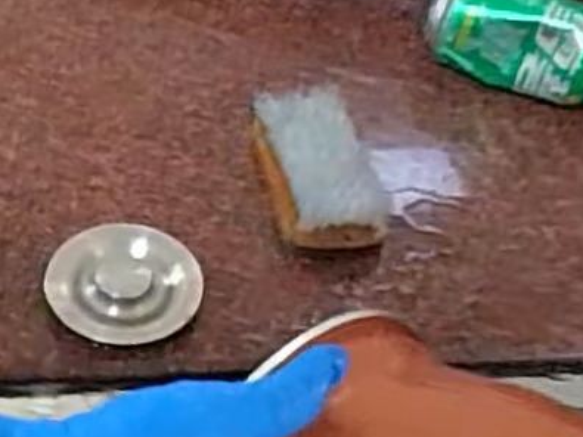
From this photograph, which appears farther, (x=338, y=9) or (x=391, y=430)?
(x=338, y=9)

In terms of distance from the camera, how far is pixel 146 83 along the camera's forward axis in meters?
0.709

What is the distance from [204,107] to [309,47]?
4.05 inches

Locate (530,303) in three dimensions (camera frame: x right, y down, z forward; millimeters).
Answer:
(131, 48, 623)

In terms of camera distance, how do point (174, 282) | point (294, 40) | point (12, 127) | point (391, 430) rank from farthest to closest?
point (294, 40) → point (12, 127) → point (174, 282) → point (391, 430)

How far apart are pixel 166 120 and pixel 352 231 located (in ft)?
0.513

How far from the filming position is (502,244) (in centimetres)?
65.6

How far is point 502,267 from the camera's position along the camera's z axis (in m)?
0.641

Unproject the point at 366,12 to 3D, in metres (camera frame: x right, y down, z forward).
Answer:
(0.055, -0.157, 0.805)

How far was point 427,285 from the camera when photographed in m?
0.615

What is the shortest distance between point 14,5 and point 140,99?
0.150 metres

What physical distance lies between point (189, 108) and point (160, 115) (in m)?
0.023

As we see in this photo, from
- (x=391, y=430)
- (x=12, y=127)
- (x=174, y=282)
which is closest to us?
(x=391, y=430)

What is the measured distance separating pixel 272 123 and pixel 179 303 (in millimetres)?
143

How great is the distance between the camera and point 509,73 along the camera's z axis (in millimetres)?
730

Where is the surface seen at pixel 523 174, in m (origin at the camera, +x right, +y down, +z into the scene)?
(0.143, -0.028, 0.698)

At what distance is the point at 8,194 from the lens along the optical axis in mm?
618

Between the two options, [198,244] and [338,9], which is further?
[338,9]

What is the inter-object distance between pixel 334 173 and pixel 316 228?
0.038 meters

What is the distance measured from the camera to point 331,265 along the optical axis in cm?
60.6

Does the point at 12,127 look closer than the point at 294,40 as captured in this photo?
Yes

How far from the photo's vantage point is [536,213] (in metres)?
0.676

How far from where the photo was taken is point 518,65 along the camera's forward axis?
2.379 feet
